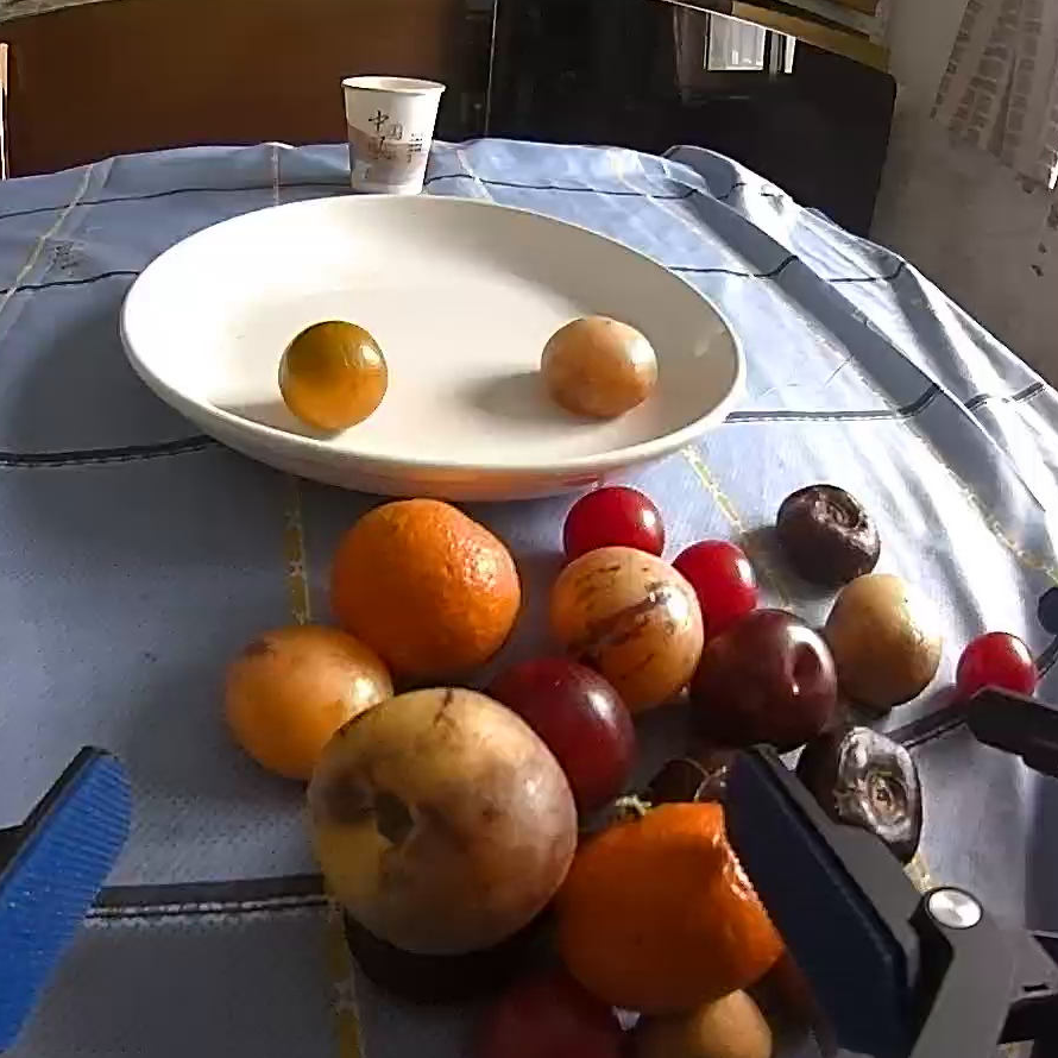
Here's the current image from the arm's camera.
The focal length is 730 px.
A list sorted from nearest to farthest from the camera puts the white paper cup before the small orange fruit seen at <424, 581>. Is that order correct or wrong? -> Wrong
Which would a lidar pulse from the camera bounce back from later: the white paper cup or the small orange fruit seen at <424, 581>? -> The white paper cup
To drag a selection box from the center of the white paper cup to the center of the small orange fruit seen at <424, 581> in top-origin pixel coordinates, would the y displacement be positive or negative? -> Positive
